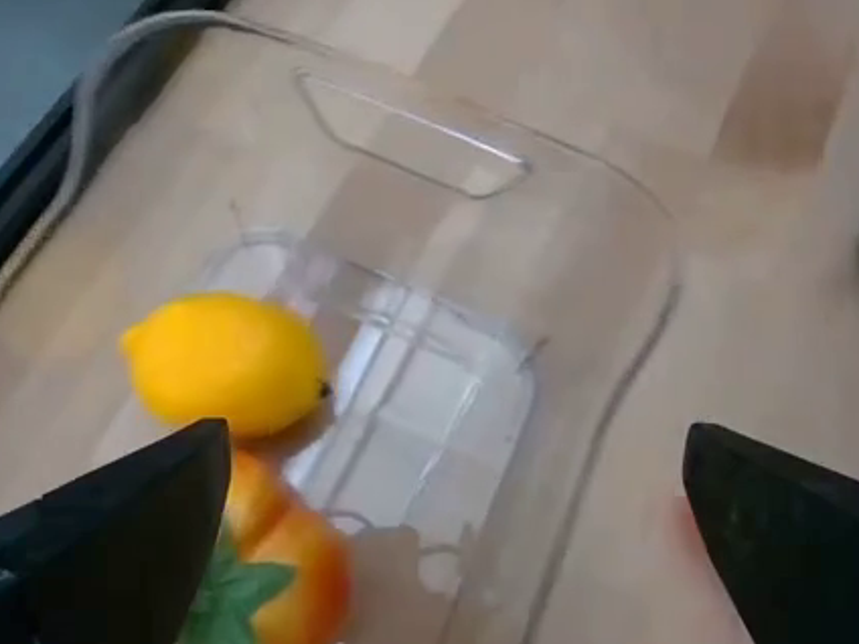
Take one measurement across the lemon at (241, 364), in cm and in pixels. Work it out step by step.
Real size ~ 6.6 cm
Endpoints: (128, 364), (325, 364)
Size in the image = 325 - 128 = 197 px
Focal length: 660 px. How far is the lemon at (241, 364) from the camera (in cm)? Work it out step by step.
Depth = focal length * real size / size in the image = 660 * 6.6 / 197 = 22.1 cm
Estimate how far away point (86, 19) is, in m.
1.209
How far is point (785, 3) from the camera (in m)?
0.337
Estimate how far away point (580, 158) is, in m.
0.302
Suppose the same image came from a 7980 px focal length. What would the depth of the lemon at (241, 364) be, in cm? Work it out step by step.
Depth = focal length * real size / size in the image = 7980 * 6.6 / 197 = 267.4 cm
